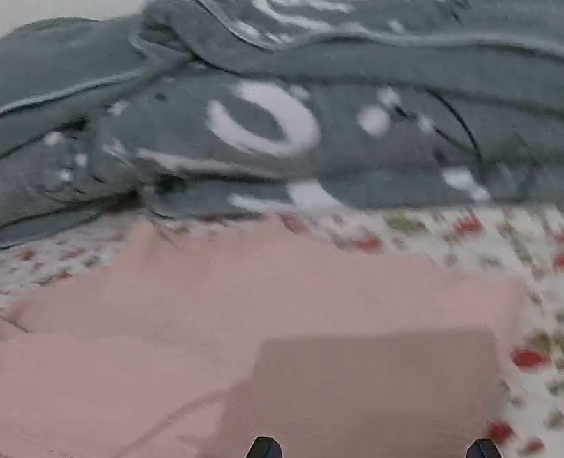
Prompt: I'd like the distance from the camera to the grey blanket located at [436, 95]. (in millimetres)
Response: Somewhere near 309 mm.

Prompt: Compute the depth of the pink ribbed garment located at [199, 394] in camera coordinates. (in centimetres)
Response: That's 17.6 cm.

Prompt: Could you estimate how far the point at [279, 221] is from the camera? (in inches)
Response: 13.8 in.

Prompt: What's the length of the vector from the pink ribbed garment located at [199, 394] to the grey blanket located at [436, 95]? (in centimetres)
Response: Best guess: 26.8 cm.

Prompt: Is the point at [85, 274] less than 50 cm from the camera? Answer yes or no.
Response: yes

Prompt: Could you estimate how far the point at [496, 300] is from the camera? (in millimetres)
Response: 196 mm or so.

